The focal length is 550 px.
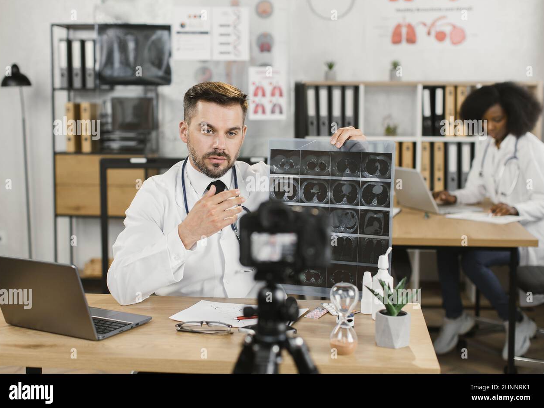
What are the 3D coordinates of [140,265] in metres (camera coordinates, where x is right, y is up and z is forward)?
(-0.36, -0.17, 1.47)

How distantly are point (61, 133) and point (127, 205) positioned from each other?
857mm

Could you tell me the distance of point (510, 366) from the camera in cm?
252

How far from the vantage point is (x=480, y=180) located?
335cm

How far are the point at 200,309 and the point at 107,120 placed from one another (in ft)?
9.97

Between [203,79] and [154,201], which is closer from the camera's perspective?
[154,201]

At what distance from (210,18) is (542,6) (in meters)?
2.39

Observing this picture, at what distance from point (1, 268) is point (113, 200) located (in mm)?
2683

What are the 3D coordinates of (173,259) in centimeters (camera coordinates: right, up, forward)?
(-26, -15, 146)

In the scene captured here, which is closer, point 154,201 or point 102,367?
point 102,367

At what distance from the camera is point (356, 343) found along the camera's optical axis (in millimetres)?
1202

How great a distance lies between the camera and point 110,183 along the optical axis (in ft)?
12.7

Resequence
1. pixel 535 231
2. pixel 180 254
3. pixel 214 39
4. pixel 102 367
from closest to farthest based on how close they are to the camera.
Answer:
1. pixel 102 367
2. pixel 180 254
3. pixel 535 231
4. pixel 214 39

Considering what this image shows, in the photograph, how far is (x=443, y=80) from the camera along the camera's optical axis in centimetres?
403

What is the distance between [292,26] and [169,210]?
282cm

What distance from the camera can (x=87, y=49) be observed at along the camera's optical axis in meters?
3.85

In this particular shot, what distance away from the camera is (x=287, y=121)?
3929mm

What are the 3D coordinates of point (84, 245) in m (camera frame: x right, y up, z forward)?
(-1.49, -0.33, 4.35)

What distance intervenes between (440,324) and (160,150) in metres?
2.38

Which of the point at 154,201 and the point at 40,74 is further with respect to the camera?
the point at 40,74

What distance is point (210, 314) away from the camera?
1.43 m

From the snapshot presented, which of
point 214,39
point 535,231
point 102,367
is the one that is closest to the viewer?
point 102,367

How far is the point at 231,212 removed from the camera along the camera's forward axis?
139 cm
